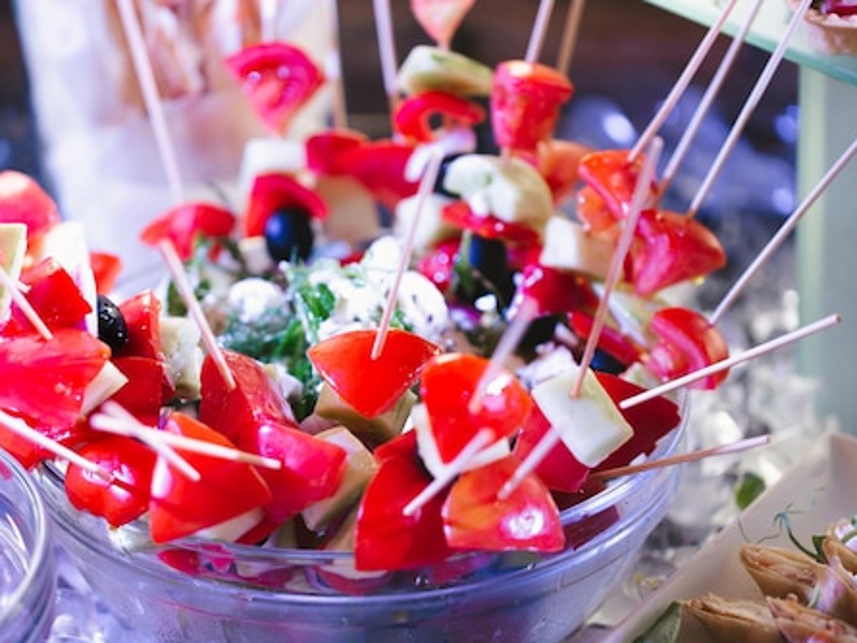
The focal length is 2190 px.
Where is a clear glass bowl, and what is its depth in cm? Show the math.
Position in the image: (363, 613)
Edge pixels: (108, 601), (623, 578)
Span in pixels = sqrt((623 - 108)**2 + (601 - 578)**2) = 516 px
Actual span ~ 17.8 cm
Depth = focal length * actual span / span in pixels = 2190 * 17.8 / 516 = 75.5 cm
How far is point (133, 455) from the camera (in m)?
0.73
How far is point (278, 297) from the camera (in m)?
0.86
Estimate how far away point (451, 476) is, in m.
0.69
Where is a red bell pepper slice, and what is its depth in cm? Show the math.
Position in the image: (203, 493)
Edge pixels: (149, 526), (245, 462)
Span in pixels = sqrt((245 - 149)**2 + (526 - 462)**2) = 115 px
Actual span ~ 3.7 cm
Depth = focal length * actual span / span in pixels = 2190 * 3.7 / 115 = 70.5 cm
